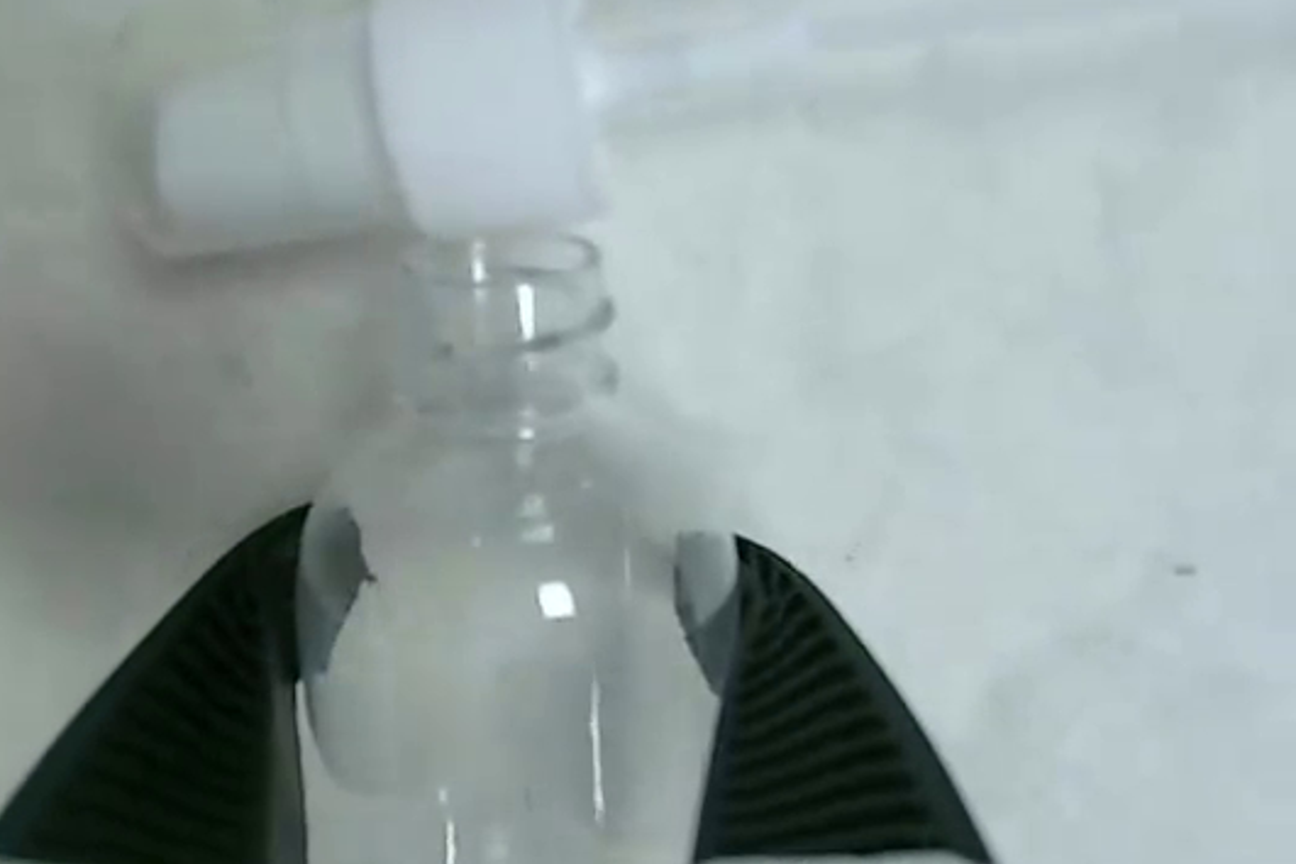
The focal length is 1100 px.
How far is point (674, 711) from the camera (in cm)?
13.0
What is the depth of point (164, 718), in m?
0.10
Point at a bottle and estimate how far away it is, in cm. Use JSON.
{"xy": [518, 586], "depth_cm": 12.4}
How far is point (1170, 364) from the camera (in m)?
0.12
